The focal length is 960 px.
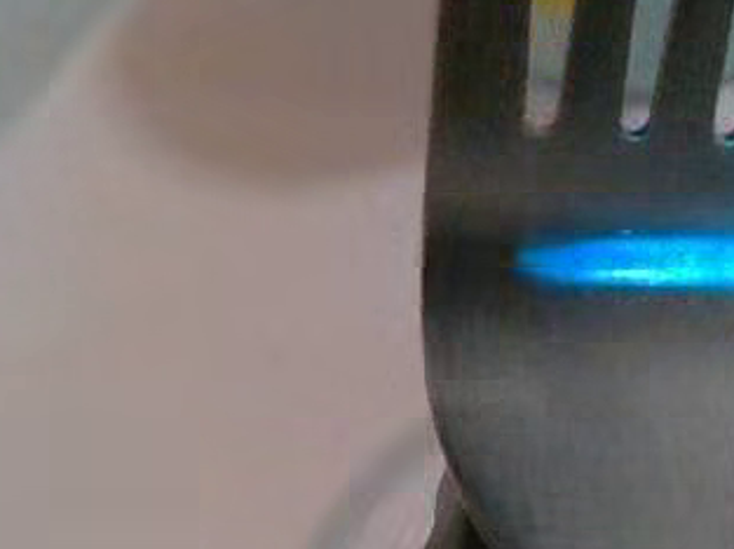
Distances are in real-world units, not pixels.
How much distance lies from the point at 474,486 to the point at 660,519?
0.014m

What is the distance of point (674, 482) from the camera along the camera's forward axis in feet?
0.223

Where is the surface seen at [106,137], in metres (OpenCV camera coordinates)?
(-0.056, -0.029, 0.224)

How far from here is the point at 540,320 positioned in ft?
0.234

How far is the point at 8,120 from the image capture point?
0.232m

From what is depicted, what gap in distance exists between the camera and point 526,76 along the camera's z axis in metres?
0.073

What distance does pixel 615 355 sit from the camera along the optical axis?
7.0cm

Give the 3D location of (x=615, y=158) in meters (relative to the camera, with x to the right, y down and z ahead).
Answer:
(0.019, -0.009, 0.072)

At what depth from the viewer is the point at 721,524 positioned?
0.220 ft

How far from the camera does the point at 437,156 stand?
7.3 centimetres

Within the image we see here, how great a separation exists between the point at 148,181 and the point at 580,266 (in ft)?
0.514

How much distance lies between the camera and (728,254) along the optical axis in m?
0.071

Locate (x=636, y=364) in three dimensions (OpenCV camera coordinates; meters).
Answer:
(0.020, 0.007, 0.070)

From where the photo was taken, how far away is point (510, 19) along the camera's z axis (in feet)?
0.234
